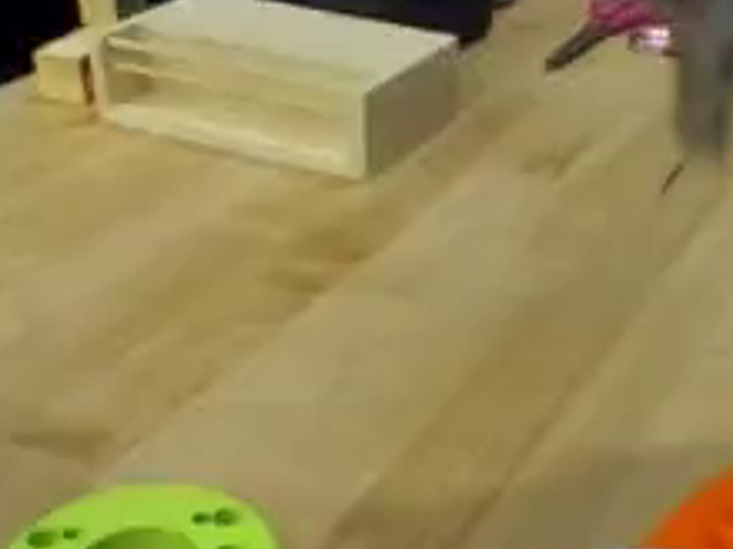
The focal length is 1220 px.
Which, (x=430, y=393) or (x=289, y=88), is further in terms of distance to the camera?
(x=289, y=88)

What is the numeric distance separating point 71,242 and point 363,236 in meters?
0.141

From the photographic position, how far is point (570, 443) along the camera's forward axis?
467mm

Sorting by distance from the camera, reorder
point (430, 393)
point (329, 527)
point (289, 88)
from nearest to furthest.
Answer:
point (329, 527), point (430, 393), point (289, 88)

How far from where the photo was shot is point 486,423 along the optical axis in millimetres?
480

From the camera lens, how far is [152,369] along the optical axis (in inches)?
20.52

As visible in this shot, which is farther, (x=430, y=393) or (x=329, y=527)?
(x=430, y=393)

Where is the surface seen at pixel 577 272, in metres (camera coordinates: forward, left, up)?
(0.589, -0.103, 0.001)

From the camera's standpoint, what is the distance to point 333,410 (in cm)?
49.2

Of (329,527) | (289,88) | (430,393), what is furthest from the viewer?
(289,88)

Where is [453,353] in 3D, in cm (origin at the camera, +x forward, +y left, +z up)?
(52.9, -3.8, -3.4)

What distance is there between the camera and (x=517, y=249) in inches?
24.19

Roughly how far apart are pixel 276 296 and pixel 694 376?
0.195 metres

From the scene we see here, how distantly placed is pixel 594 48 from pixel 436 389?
46.3 cm

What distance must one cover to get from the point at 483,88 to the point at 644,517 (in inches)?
17.37

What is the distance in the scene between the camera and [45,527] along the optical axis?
0.401m

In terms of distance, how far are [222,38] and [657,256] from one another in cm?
29.1

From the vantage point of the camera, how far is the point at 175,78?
749mm

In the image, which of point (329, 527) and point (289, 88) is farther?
point (289, 88)

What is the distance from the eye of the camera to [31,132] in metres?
0.751

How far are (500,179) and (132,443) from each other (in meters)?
0.293

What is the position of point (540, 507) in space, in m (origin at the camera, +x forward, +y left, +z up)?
(0.434, -0.063, -0.084)

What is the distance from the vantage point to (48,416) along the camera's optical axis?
1.619 feet
